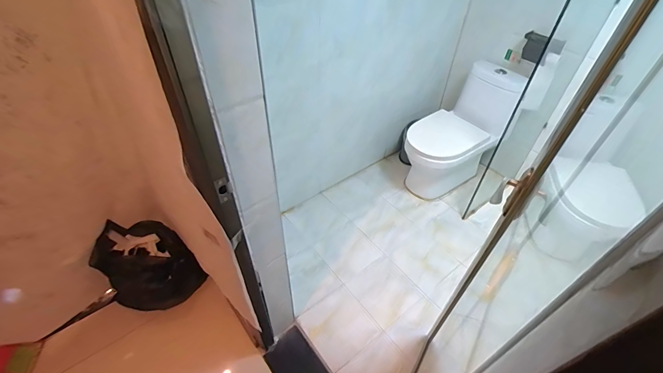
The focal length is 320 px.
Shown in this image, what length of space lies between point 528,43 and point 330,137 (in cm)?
123.1

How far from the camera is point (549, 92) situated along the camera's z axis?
1872mm

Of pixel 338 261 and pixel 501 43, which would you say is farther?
pixel 501 43

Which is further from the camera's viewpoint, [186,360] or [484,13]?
[484,13]

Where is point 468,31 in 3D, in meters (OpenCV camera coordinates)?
(0.903, -1.025, 2.135)

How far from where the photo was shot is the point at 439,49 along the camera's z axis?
6.901 ft

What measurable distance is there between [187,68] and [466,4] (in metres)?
2.040

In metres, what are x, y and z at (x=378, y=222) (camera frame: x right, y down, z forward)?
(0.305, 0.231, 2.088)

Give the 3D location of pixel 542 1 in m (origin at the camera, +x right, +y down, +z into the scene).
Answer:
(1.244, -1.088, 1.900)

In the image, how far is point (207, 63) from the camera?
587mm

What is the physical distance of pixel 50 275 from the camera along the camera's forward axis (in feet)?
4.461

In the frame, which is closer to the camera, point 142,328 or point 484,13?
point 142,328

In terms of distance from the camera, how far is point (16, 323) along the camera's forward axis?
133.7cm

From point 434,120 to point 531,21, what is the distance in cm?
82.2

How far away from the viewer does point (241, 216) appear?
0.886 meters

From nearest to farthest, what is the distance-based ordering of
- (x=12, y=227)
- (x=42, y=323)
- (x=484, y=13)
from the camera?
(x=12, y=227), (x=42, y=323), (x=484, y=13)

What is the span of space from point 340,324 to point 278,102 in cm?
116.3

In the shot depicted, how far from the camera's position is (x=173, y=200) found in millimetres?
1661

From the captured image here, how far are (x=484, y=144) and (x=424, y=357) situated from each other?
4.223 ft

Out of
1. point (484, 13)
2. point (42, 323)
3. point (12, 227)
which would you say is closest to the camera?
point (12, 227)

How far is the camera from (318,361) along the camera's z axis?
151.2 centimetres

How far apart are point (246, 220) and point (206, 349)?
3.303 feet

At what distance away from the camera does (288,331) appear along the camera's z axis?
1.558m
